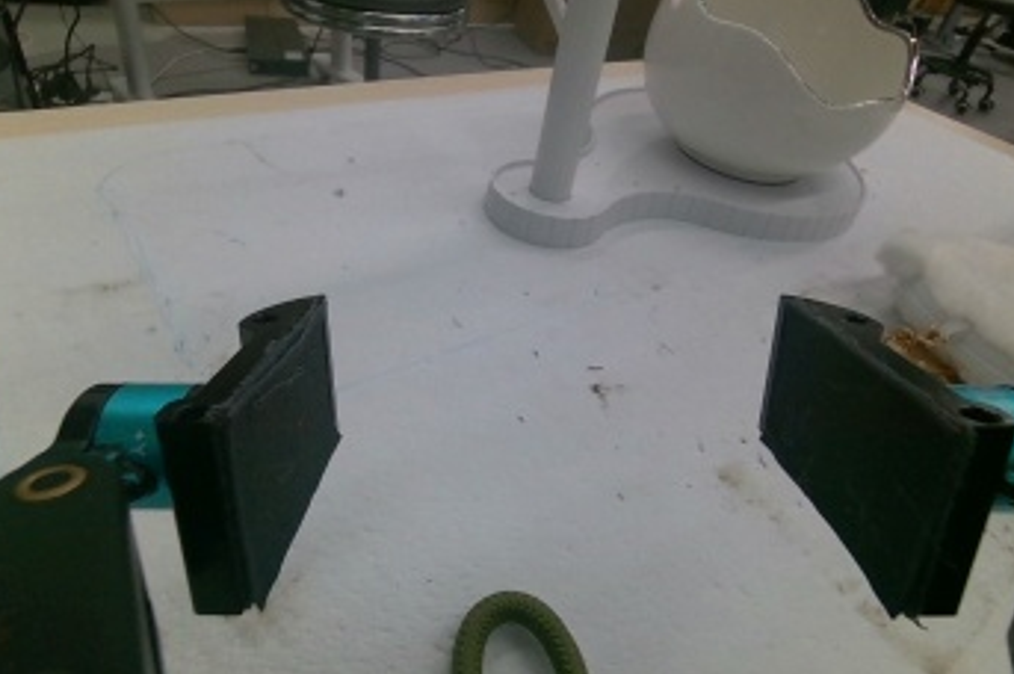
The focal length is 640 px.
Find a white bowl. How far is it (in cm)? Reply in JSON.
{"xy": [778, 66], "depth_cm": 28.8}
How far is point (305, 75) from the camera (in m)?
2.04
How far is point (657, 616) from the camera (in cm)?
16.7
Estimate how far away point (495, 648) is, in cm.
15.4
